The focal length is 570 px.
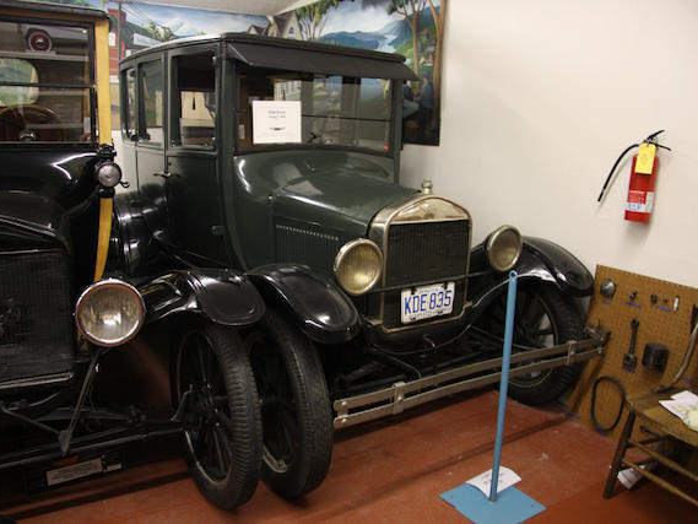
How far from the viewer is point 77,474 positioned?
7.82ft

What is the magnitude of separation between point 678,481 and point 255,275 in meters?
2.15

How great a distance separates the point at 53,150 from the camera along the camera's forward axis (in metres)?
2.76

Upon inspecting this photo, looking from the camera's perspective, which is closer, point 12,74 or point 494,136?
point 12,74

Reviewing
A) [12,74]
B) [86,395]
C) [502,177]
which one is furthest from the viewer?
[502,177]

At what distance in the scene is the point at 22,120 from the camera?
9.00ft

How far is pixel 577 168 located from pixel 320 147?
4.65ft

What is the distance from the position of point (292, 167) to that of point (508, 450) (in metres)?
1.83

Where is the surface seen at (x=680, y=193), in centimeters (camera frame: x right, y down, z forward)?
(157, -32, 272)

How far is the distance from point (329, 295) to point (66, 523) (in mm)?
1334

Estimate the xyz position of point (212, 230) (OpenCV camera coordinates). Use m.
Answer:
(-0.76, -0.18, 3.20)

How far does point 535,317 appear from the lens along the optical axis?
3.34 meters

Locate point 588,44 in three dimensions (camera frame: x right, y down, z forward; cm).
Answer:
(125, -114, 301)

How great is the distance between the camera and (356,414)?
2.22 meters

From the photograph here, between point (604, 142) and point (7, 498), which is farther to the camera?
point (604, 142)

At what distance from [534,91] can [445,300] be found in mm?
1420

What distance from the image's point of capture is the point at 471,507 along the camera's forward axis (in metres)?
2.38

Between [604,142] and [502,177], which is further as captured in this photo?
[502,177]

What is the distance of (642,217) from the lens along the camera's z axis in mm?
2827

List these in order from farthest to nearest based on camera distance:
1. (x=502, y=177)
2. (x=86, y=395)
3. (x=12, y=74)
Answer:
(x=502, y=177) → (x=12, y=74) → (x=86, y=395)

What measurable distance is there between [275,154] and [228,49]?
1.86 feet

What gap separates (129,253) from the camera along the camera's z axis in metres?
3.70

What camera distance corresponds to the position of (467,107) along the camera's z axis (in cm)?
373
